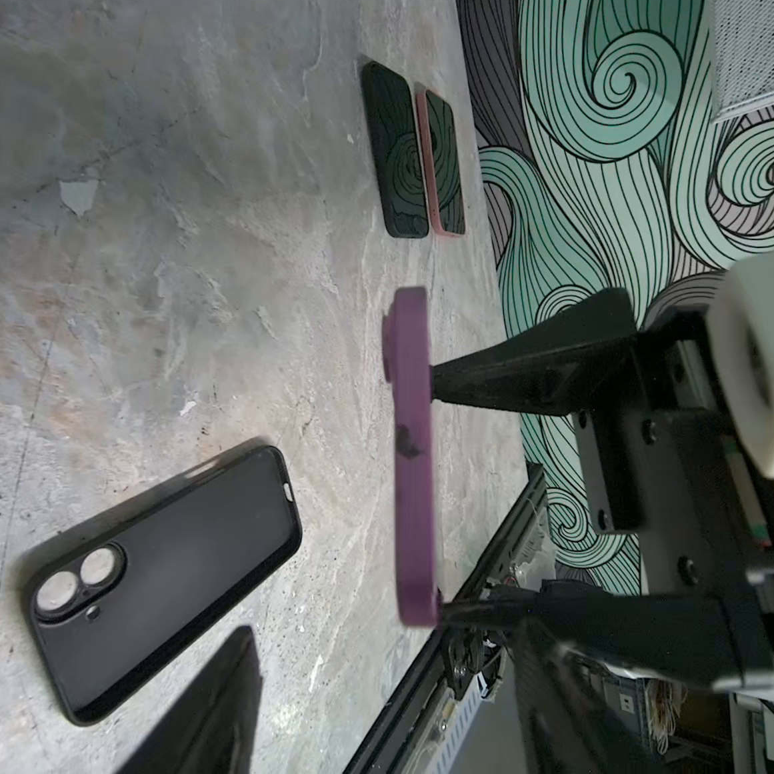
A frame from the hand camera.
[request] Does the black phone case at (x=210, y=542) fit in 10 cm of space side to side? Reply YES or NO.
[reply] YES
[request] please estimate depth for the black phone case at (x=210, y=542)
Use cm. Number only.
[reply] 26.5
